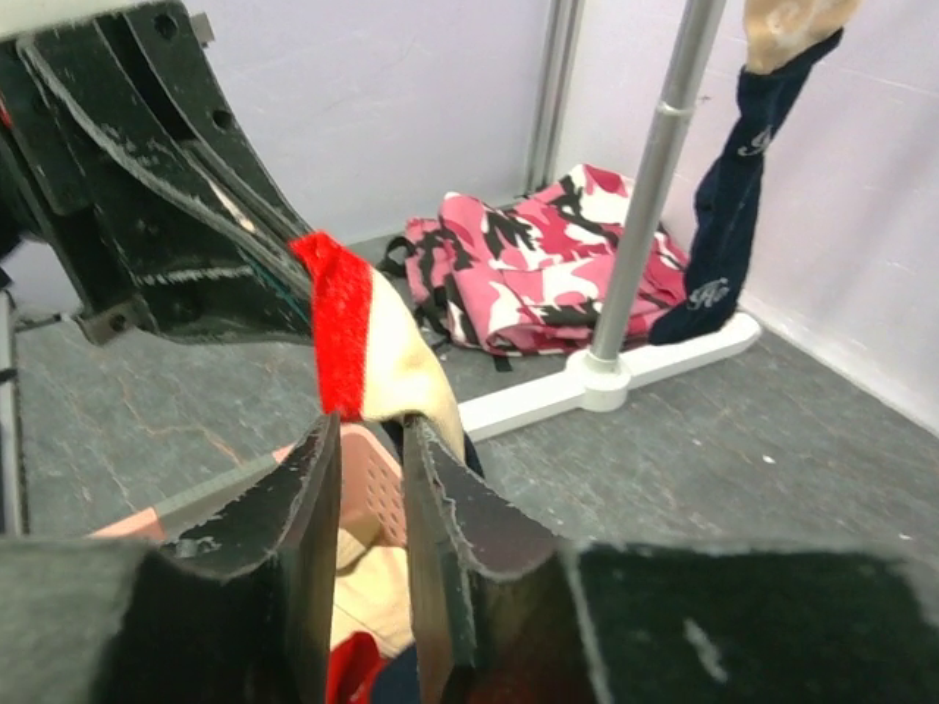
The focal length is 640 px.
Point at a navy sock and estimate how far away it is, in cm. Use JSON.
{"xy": [729, 191], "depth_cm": 31.2}
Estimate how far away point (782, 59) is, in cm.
26.4
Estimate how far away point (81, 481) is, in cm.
50.6
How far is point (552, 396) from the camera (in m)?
0.55
